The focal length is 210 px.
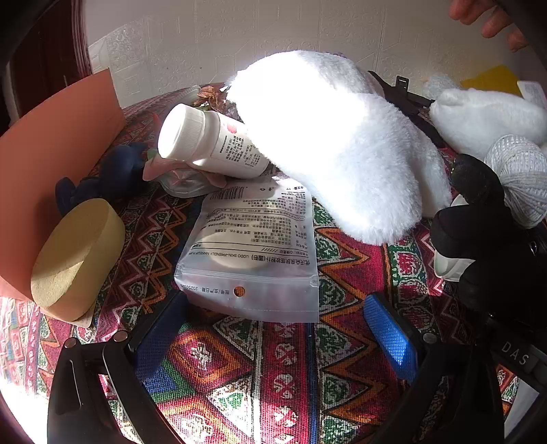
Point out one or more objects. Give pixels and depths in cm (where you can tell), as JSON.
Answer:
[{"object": "patterned table", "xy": [267, 376], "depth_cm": 8.1}, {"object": "white bottle", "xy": [212, 147]}, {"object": "flat printed pouch", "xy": [253, 253]}]

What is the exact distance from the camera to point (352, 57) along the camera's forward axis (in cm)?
42.6

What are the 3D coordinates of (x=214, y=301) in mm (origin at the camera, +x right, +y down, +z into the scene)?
(-31, 37, 101)

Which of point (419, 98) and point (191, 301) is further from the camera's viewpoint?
point (419, 98)

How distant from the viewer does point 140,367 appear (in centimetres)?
5.1

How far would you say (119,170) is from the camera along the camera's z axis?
0.153 m

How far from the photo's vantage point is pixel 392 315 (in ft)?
0.252

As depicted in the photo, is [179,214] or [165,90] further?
[165,90]

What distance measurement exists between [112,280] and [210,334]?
0.283ft

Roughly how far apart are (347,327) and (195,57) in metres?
0.704

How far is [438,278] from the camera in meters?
0.110

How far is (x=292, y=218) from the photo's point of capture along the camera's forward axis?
0.437ft

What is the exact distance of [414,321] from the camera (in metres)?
0.093

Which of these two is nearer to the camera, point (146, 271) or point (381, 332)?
point (381, 332)

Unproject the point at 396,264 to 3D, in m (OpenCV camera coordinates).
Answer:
(0.080, 0.023, 0.118)

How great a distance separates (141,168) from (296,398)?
0.210 m

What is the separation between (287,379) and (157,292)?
3.48 inches

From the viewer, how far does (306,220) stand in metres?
0.135
